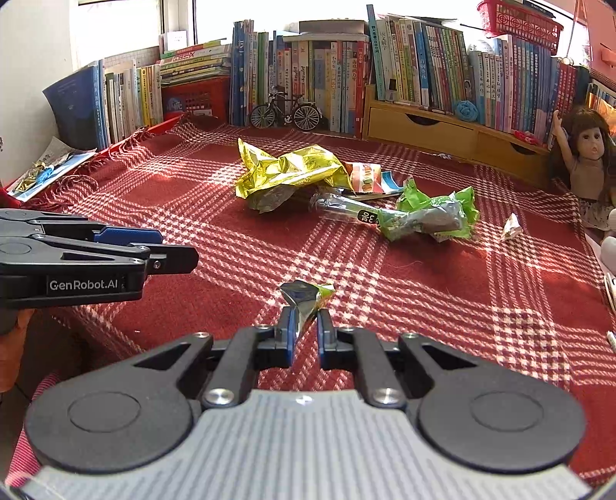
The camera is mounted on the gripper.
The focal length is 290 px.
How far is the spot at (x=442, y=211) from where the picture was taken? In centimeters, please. About 25.9 centimeters from the camera.
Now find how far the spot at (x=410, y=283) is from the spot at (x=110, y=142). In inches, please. ~27.9 inches
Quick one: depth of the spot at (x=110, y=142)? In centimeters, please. Close to 55.3 centimeters.
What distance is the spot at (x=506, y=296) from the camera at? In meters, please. Maybe 0.233 meters.
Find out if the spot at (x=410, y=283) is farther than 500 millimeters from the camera No
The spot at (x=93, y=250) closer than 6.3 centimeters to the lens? No
